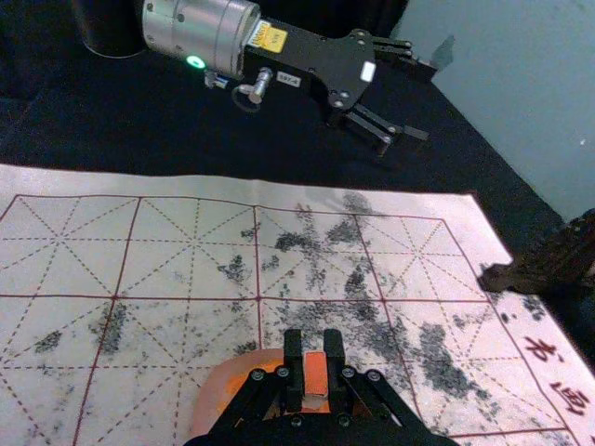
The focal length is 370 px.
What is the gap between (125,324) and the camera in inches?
9.31

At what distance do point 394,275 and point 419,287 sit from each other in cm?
2.3

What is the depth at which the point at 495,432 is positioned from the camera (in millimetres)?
229

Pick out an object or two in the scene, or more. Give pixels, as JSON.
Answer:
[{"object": "block", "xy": [316, 376]}]

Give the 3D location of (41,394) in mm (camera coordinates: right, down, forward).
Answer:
(-139, 94, 199)

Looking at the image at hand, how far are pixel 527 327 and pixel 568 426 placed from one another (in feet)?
0.245

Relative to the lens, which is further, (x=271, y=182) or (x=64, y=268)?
(x=271, y=182)

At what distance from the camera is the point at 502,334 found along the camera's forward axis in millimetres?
287

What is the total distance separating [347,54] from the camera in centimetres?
27.5

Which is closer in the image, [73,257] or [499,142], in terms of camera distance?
[73,257]

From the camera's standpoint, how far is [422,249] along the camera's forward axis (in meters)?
0.341

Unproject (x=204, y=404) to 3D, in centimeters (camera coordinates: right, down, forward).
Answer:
(-5.1, 10.1, 20.2)

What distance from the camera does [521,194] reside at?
0.444m

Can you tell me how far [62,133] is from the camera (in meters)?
0.368

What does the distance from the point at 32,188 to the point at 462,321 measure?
372mm

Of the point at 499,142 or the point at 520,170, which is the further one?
the point at 499,142

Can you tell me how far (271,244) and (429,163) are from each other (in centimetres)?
25.8

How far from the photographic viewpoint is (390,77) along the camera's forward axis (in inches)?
25.77
